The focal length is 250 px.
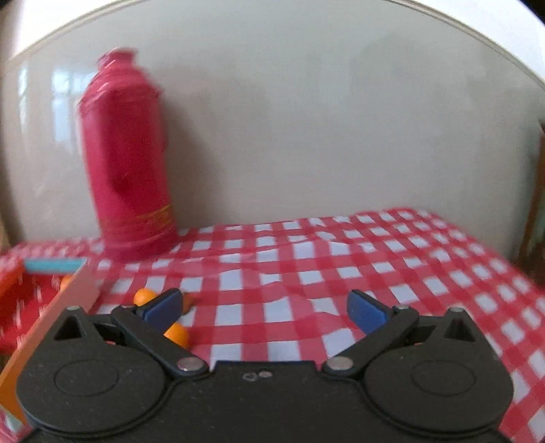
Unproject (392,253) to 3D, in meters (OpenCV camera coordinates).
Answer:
(0.207, 0.036, 0.379)

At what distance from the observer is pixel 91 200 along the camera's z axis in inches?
19.39

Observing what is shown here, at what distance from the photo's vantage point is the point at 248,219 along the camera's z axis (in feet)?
1.78

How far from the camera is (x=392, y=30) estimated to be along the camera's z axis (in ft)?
1.28

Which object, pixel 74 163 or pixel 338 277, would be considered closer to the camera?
pixel 338 277

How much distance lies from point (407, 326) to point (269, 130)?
46.7cm

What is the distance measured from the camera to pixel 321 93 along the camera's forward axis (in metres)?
0.45

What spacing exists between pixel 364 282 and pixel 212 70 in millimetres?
463

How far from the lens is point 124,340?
7.6 centimetres

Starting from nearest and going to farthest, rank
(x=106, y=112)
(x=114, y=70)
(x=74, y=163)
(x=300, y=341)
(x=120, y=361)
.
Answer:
(x=120, y=361), (x=300, y=341), (x=106, y=112), (x=114, y=70), (x=74, y=163)

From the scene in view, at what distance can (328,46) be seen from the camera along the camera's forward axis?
0.41 metres

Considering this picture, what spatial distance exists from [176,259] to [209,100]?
0.31 meters

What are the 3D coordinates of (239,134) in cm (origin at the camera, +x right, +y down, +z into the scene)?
(-5.1, -19.1, 47.5)

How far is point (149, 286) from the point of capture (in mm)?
330

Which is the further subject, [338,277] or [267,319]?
[338,277]

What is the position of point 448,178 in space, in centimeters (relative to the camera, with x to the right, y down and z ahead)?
(48.8, -14.2, 54.1)

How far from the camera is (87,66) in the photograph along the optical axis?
0.37 m

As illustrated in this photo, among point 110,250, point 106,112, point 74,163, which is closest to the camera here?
point 106,112

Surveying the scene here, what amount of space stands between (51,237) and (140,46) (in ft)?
1.76

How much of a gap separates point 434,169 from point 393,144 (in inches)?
5.83

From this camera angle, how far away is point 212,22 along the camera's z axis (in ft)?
1.23

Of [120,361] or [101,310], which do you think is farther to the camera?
[101,310]

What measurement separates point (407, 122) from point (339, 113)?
0.579ft
